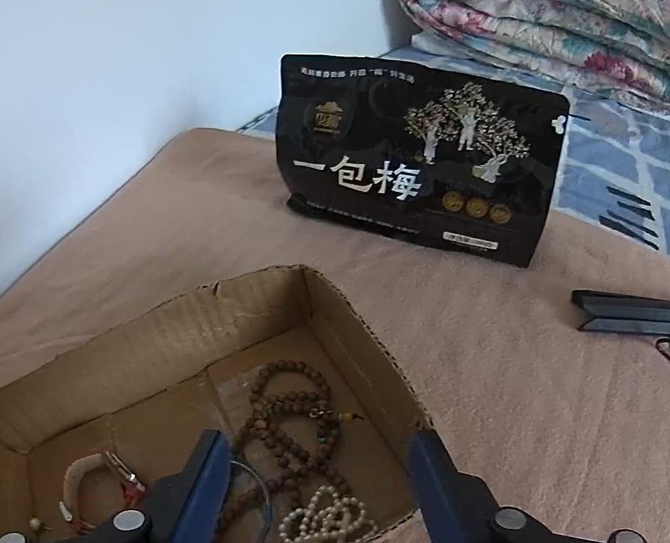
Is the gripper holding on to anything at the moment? No, its jaws are open and it doesn't appear to be holding anything.
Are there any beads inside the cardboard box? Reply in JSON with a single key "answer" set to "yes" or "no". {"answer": "yes"}
Estimate depth: the surface at (351, 356). A rough figure will do. Write numbers in words. twenty-five centimetres
quick check: the surface at (207, 317) or the black snack pouch seen at (423, 160) closer to cam? the surface at (207, 317)
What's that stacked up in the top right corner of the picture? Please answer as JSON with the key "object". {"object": "folded floral bedding"}
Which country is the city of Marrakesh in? Marrakesh is in Morocco.
Depth of the pink blanket seen at (567, 457) from the viewer? A rough figure will do. Write numbers in words. twenty-two centimetres
The surface at (273, 210) is how far from the camera? A rough figure will do. Write numbers in words. forty-two centimetres
